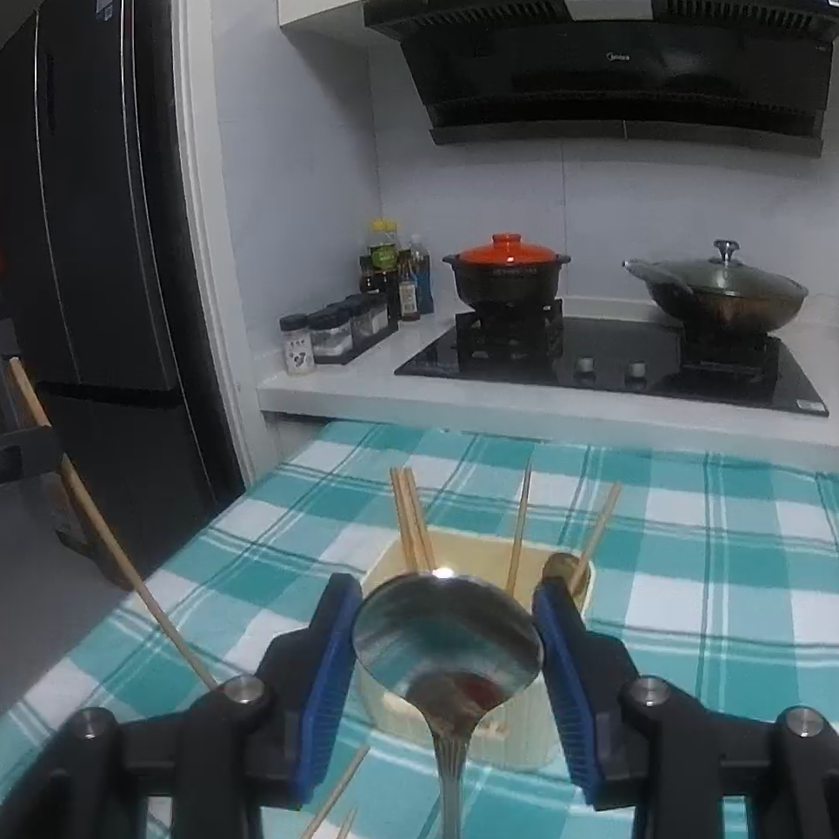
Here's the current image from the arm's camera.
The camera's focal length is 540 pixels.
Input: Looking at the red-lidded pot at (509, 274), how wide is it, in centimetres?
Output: ~20.4 cm.
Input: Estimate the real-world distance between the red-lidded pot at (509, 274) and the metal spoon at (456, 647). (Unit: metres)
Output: ~0.901 m.
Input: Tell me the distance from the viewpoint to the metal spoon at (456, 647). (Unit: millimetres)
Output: ~101 mm.
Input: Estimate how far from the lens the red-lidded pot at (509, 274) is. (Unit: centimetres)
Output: ~92.5 cm.
